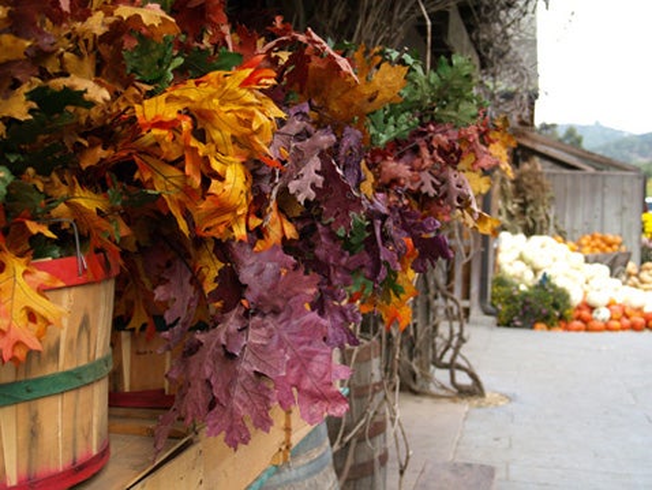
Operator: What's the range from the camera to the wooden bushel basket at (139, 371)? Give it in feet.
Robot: About 11.9 ft from the camera.
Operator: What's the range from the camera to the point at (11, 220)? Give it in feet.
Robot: About 11.3 ft from the camera.
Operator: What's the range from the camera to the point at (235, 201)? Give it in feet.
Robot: About 11.5 ft from the camera.
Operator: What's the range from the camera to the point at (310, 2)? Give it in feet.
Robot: About 15.1 ft from the camera.
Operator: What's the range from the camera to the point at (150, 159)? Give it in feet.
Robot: About 11.5 ft from the camera.
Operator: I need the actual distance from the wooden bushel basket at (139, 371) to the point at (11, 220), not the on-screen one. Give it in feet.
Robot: Roughly 1.8 ft in a straight line.
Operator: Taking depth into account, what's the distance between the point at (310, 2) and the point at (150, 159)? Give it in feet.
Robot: Somewhere around 4.4 ft.
